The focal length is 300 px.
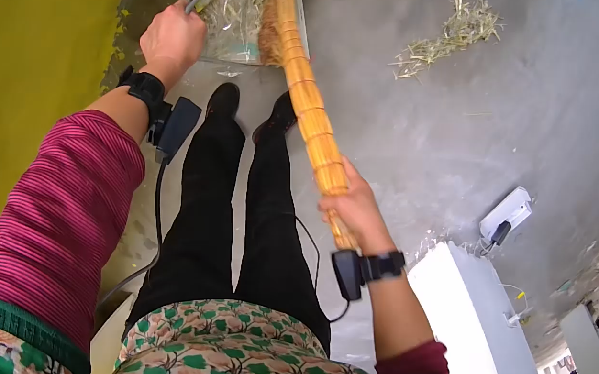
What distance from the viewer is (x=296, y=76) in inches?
19.01

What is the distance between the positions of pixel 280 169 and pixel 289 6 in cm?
43.4

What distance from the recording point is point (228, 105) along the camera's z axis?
843 mm

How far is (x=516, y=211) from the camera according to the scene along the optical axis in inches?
47.41

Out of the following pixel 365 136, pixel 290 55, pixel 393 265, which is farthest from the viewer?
pixel 365 136

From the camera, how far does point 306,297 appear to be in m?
0.537

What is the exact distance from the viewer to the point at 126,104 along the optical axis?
0.221 meters

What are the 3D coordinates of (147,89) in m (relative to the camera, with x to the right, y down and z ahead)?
(-0.142, -0.094, 0.241)

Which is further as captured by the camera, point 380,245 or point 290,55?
point 290,55

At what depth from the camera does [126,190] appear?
19.9 centimetres

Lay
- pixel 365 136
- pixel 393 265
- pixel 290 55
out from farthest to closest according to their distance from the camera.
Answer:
pixel 365 136, pixel 290 55, pixel 393 265

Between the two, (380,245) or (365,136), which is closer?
(380,245)

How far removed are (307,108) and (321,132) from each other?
4.9 cm

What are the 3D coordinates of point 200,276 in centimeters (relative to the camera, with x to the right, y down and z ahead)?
(-15.8, 14.2, 43.8)

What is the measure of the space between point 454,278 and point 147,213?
134.9 cm

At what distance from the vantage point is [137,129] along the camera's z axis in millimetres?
229

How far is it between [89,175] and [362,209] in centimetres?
31.9

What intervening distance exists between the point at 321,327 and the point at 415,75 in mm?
793

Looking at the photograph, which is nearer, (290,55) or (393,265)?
(393,265)

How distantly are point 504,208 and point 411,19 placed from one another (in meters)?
1.004

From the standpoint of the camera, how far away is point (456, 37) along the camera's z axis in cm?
75.8

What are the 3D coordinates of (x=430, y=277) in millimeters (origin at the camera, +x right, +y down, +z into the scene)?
(605, 409, 1220)

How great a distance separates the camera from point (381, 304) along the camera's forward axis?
350 millimetres
